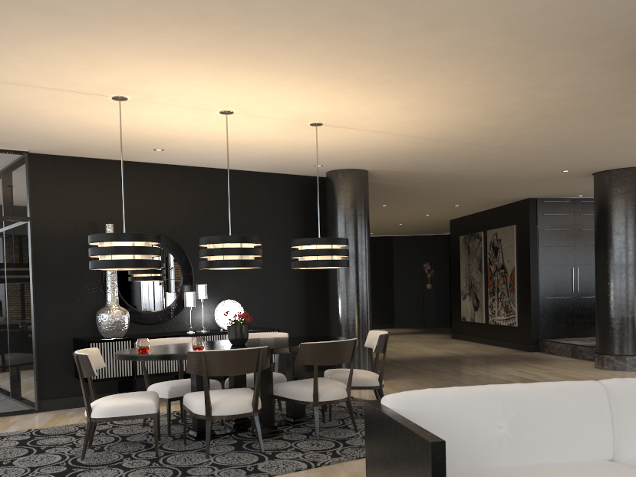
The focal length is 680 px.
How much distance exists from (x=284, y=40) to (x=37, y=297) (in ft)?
14.4

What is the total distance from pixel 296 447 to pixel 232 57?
283 centimetres

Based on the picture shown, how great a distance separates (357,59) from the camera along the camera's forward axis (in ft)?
15.2

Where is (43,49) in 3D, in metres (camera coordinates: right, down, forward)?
(-1.68, -1.15, 4.31)

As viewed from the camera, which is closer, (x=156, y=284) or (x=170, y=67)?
(x=170, y=67)

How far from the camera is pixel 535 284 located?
11.9m

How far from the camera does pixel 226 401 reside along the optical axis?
493 centimetres

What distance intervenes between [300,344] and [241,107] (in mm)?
2020

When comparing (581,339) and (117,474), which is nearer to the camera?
(117,474)

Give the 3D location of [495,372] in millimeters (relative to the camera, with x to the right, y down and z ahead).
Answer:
(2476, 1857, 9254)

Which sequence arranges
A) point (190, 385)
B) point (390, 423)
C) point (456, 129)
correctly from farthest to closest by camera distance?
1. point (456, 129)
2. point (190, 385)
3. point (390, 423)

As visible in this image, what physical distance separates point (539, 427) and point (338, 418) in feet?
12.0

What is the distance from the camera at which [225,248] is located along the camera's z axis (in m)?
5.51

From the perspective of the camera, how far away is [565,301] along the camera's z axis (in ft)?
39.4

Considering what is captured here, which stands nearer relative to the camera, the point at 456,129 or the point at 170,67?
the point at 170,67

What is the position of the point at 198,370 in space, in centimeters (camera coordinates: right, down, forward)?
(-87, 95, 484)

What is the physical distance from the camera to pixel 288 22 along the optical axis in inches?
157

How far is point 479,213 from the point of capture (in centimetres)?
1408

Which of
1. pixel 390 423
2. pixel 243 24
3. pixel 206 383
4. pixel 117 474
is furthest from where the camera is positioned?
pixel 206 383

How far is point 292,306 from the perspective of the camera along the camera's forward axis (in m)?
8.85

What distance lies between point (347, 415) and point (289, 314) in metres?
2.70

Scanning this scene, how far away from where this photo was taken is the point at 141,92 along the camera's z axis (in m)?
5.25

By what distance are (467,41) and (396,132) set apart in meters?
2.42
